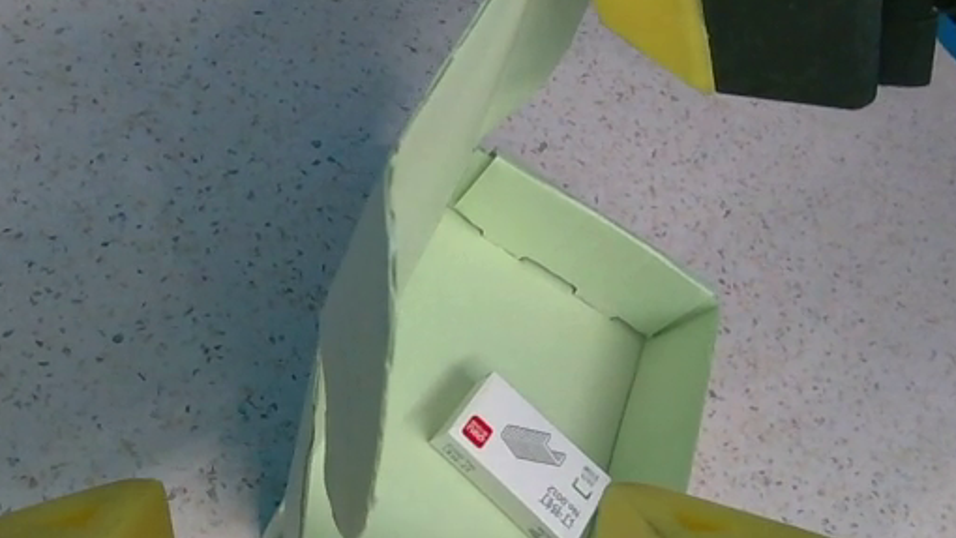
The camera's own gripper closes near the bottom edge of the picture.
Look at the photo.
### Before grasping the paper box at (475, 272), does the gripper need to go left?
nope

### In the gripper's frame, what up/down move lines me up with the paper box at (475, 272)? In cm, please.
Shift 6.6 cm down.

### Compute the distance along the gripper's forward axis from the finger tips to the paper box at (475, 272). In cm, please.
That'd be 18.7 cm.

